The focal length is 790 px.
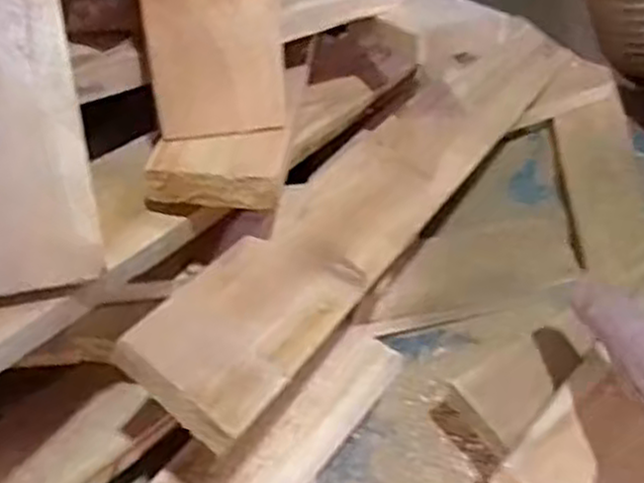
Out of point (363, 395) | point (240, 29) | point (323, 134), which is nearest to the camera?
point (240, 29)

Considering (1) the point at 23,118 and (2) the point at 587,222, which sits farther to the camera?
(2) the point at 587,222

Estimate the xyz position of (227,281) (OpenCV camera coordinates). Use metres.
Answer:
(-0.047, 0.020, 0.397)

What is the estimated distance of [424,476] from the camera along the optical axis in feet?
1.686

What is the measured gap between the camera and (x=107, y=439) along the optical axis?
45.6 centimetres

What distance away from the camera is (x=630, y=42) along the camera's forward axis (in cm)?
79.0

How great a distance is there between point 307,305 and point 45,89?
16.4cm

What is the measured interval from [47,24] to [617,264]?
458 millimetres

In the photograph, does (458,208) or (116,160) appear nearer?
(116,160)

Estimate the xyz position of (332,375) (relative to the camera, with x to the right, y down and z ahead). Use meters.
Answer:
(0.007, 0.081, 0.480)

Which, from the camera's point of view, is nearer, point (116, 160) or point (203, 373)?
point (203, 373)

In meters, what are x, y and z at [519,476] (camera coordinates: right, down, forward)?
(0.109, 0.129, 0.434)

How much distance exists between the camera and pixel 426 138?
56.1 cm

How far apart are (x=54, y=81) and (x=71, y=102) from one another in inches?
0.44

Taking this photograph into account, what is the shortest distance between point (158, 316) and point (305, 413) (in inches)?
5.40

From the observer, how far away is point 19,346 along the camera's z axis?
333mm

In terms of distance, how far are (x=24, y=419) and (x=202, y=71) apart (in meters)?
0.233

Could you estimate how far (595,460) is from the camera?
1.455ft

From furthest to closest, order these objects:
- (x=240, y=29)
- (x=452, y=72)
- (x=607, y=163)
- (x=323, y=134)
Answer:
(x=607, y=163) → (x=452, y=72) → (x=323, y=134) → (x=240, y=29)

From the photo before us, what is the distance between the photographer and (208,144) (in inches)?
16.20

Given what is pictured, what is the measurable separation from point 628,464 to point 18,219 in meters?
0.346

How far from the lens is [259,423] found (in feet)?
1.517

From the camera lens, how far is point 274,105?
430 millimetres
